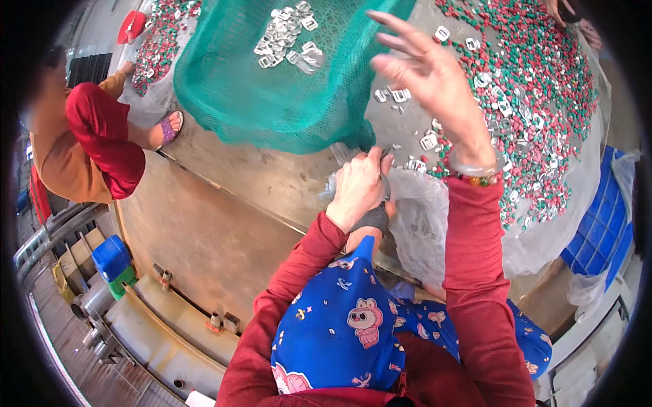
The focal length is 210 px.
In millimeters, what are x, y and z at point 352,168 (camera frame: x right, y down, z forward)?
(33, -59, 314)

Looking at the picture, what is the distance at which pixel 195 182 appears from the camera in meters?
0.741

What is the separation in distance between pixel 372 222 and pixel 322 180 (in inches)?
6.22

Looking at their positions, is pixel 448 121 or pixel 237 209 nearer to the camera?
pixel 448 121

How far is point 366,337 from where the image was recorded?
5.88 inches

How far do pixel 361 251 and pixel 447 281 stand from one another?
135mm

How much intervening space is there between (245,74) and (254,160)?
22.4cm

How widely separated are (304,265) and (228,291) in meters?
0.963

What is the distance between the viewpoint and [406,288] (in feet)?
1.882

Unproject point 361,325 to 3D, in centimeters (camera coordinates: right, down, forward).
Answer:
(2.8, 10.5, 16.1)

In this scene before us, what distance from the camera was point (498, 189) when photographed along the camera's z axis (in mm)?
157

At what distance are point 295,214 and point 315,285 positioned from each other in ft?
1.108

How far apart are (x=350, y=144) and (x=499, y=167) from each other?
290mm

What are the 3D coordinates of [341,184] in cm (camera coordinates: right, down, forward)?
(1.7, -3.5, 32.2)

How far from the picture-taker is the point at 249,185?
21.36 inches

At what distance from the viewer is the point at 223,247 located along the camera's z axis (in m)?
0.871

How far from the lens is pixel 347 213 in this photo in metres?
0.297

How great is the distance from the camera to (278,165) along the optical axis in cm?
49.5

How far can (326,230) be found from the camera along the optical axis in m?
0.293
